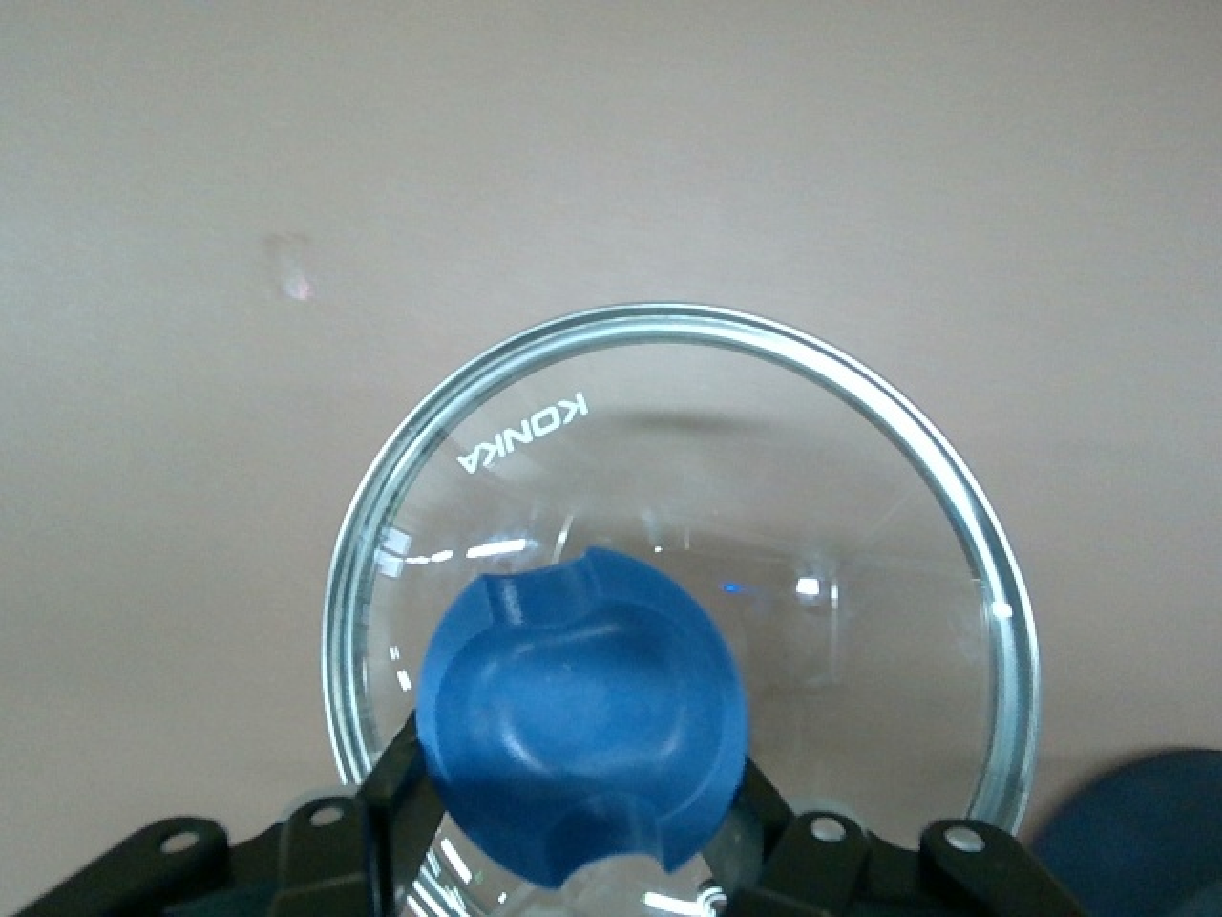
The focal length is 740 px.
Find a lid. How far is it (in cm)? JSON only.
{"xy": [711, 444], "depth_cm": 32.0}
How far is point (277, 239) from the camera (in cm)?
32.7
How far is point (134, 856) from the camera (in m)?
0.102
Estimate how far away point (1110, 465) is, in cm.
30.5
